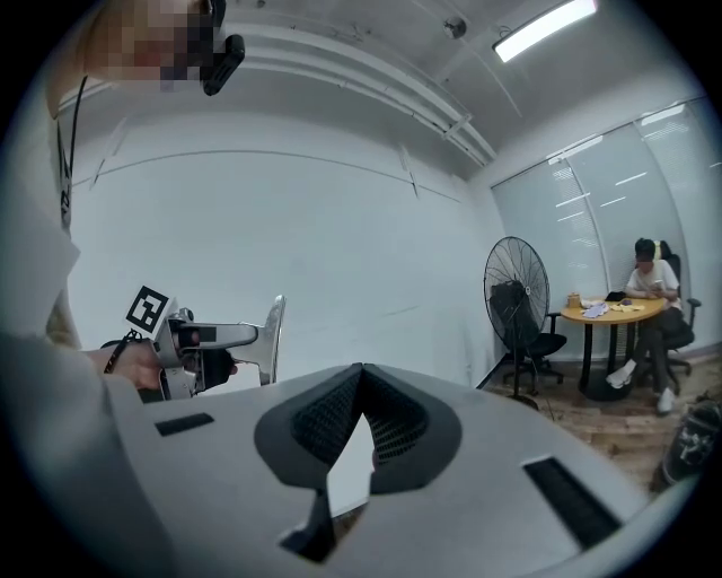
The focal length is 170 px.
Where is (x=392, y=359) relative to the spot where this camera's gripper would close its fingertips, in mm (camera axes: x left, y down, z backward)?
(-193, 418, -909)

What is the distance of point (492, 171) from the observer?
1.783 meters

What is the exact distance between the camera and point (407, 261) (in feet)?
3.999

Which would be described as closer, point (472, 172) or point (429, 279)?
point (429, 279)

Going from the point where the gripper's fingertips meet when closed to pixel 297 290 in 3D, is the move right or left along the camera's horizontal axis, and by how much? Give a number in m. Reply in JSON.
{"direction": "left", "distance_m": 0.322}

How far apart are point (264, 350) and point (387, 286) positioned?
3.022 ft

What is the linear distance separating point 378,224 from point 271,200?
0.700 meters

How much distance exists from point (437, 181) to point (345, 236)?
4.889ft

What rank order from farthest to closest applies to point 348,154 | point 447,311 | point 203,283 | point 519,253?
point 447,311 > point 348,154 > point 519,253 > point 203,283

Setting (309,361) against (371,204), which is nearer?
(309,361)

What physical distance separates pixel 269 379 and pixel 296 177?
1.096 metres

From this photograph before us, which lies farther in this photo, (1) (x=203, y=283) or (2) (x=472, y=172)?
(2) (x=472, y=172)

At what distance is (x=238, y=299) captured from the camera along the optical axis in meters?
0.688

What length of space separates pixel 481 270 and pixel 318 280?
1912 mm

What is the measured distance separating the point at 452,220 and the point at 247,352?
2.029m

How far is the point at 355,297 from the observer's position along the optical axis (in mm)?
973

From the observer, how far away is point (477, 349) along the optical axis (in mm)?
1551

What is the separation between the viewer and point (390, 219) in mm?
1215

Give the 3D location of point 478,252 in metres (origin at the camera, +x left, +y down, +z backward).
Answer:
(-1.451, -0.408, -1.869)

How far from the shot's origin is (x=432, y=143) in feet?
6.373

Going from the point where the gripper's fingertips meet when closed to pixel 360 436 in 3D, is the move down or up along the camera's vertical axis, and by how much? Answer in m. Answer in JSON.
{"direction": "down", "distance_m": 0.777}

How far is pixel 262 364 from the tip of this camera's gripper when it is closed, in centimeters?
20.5

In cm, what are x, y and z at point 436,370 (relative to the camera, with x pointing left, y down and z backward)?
(-57.6, 67.4, -119.4)

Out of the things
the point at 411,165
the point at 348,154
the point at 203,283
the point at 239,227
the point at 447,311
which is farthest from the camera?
the point at 411,165

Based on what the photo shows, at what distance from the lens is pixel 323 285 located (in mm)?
895

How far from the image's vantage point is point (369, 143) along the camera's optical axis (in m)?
1.297

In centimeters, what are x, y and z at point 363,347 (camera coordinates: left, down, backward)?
(-0.7, 35.6, -94.1)
